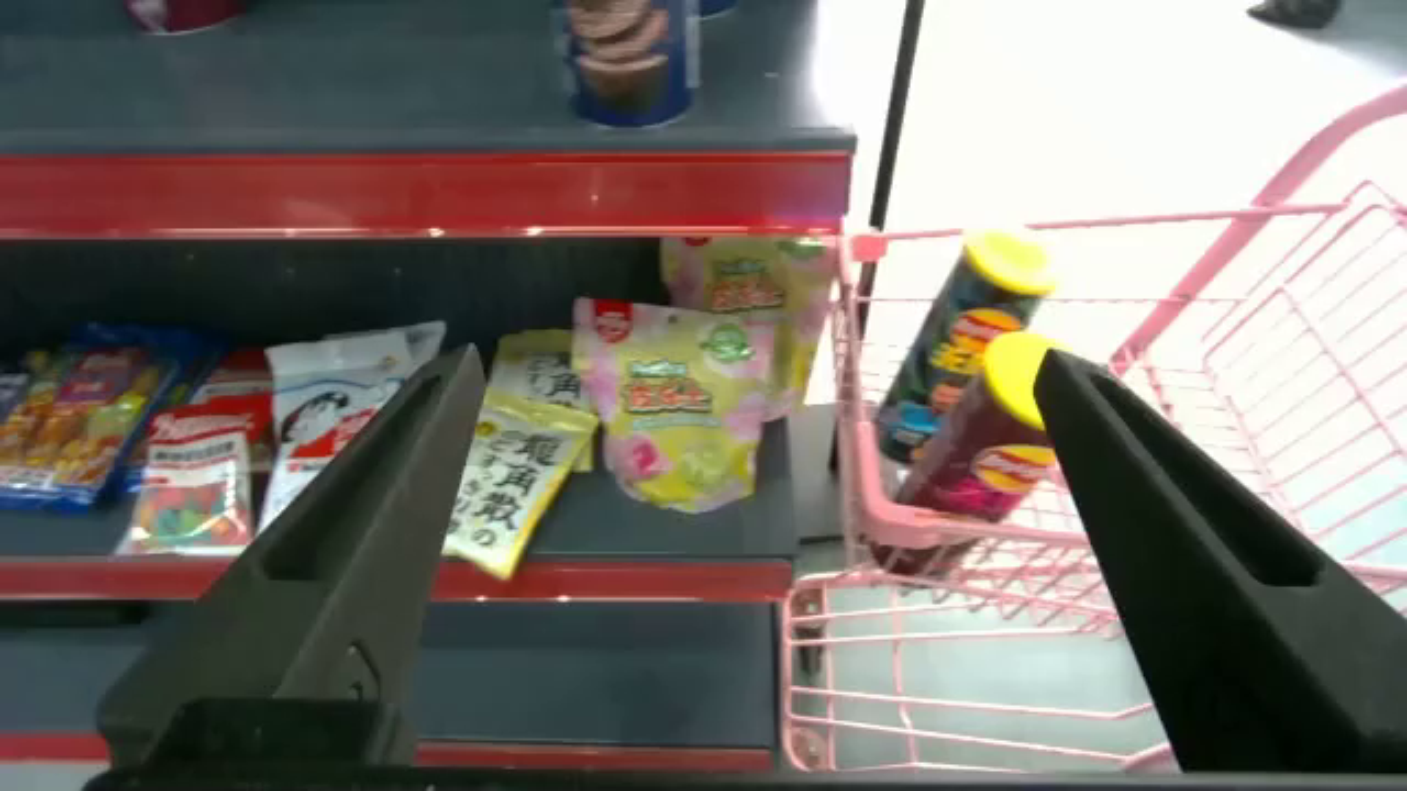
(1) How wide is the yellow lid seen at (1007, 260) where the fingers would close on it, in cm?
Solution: 4.8 centimeters, roughly.
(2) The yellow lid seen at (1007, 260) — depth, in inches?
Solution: Looks like 18.2 inches.
